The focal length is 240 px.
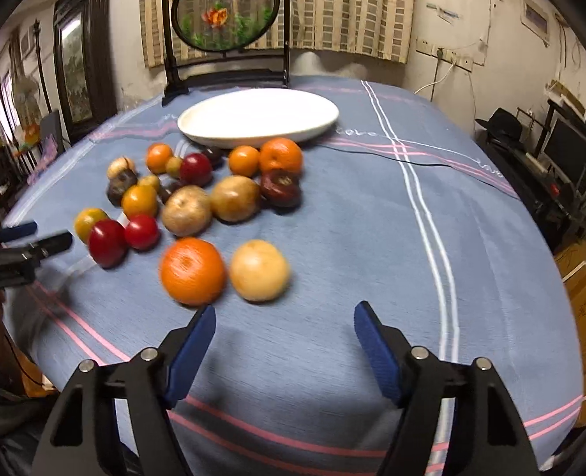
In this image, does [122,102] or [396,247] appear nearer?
[396,247]

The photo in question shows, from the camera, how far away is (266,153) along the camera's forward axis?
23.4cm

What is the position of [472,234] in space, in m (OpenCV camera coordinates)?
(0.189, -0.005, 0.201)

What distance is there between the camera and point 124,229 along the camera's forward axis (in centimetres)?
17.1

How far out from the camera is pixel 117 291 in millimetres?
150

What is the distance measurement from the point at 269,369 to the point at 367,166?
24.6 centimetres

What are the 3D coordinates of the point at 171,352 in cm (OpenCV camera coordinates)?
(-4.3, 4.0, 7.0)

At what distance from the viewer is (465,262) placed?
0.176 m

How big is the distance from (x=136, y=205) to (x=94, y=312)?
4.10 inches

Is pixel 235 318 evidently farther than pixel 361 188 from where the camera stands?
No

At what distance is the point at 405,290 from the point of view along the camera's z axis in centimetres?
15.9

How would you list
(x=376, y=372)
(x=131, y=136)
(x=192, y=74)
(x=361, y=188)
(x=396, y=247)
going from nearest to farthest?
(x=376, y=372) → (x=396, y=247) → (x=361, y=188) → (x=131, y=136) → (x=192, y=74)

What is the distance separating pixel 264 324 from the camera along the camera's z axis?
14.1 centimetres

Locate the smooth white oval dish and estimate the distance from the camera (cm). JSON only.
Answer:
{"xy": [258, 116], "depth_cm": 38.3}

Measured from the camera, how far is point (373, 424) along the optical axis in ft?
0.314

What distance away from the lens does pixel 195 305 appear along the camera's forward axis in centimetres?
14.8

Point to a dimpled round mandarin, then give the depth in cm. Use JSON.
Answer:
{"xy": [192, 271], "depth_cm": 13.7}

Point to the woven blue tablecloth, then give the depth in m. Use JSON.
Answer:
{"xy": [367, 231], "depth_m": 0.200}

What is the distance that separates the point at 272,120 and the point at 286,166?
186 millimetres

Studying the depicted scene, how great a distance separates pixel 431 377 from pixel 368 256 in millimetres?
129
